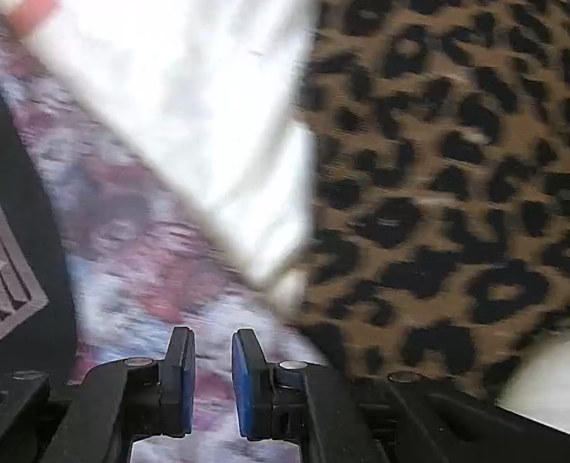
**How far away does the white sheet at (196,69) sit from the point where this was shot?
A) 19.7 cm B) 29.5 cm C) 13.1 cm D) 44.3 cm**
B) 29.5 cm

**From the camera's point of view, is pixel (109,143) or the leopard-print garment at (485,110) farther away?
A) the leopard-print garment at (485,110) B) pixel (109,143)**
B) pixel (109,143)

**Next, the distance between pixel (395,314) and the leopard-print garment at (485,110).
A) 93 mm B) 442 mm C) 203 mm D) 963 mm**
A) 93 mm

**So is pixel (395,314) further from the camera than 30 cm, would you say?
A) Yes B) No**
B) No

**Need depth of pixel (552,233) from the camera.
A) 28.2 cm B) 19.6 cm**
B) 19.6 cm

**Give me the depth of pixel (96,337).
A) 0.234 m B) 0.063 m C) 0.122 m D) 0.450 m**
A) 0.234 m

